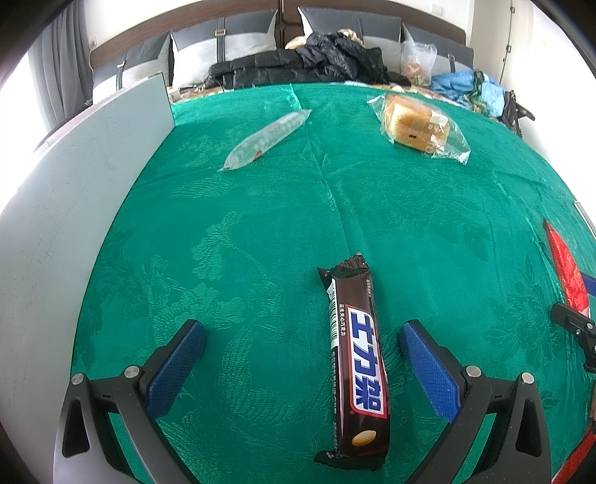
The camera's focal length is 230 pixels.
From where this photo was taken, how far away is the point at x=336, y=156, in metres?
0.205
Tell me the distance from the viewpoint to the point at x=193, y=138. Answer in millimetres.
247
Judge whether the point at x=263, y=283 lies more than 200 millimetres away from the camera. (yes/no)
No
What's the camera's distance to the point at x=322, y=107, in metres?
0.298
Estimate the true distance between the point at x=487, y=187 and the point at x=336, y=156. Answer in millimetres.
184
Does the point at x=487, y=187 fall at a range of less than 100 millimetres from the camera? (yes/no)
No
